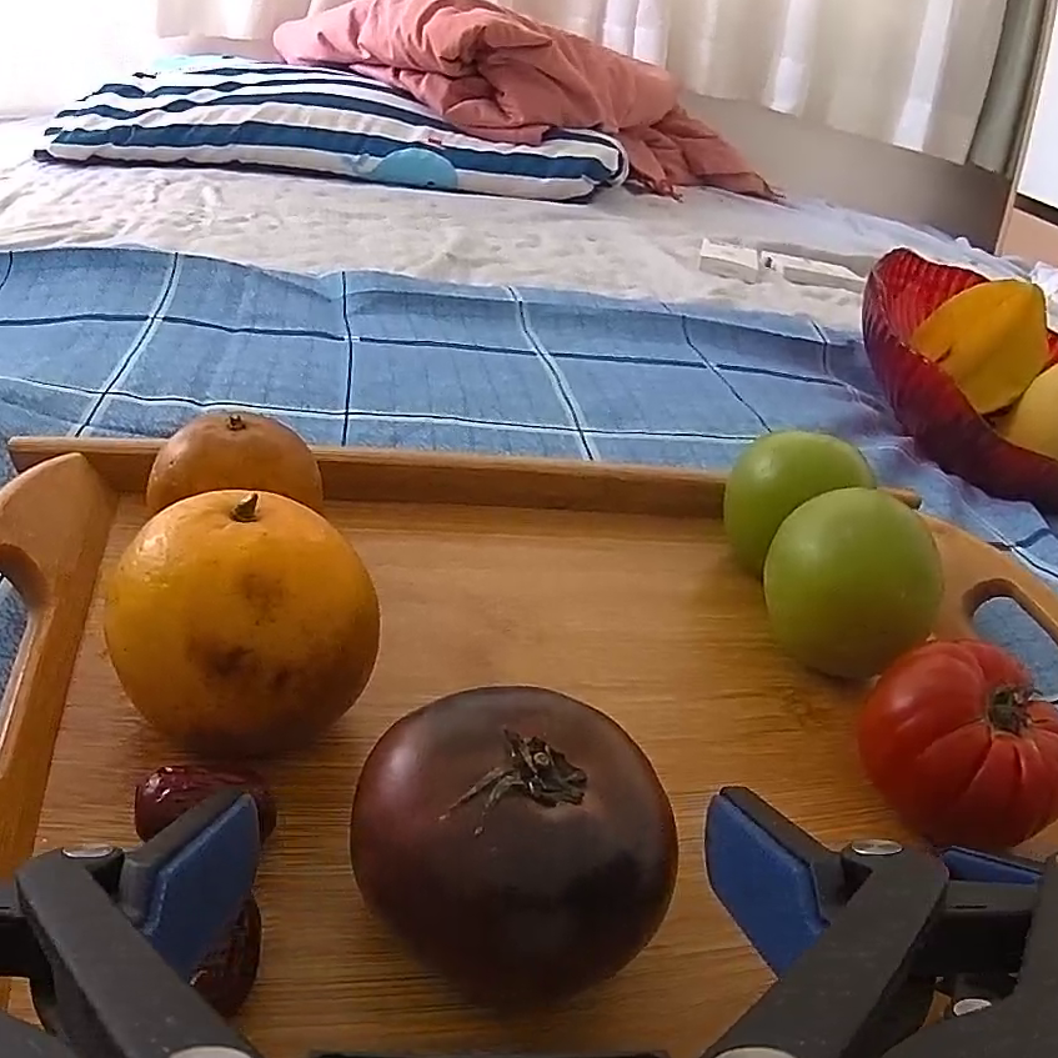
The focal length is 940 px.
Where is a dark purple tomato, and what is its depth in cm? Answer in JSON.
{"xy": [515, 845], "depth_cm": 16.1}
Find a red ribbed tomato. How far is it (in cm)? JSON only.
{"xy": [968, 738], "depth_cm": 21.7}
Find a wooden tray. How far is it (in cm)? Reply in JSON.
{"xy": [581, 601], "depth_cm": 31.0}
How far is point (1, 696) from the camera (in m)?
0.224
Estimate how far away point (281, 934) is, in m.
0.184
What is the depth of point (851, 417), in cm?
53.4
